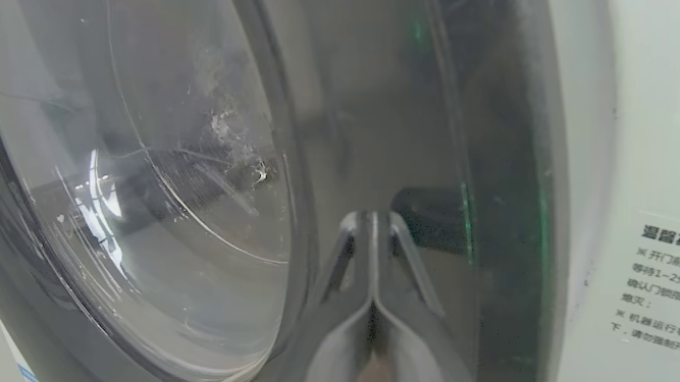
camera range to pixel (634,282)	16 cm
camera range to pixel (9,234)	34 cm
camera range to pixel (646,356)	17 cm
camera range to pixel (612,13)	13 cm
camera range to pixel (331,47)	12 cm
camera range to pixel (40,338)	34 cm
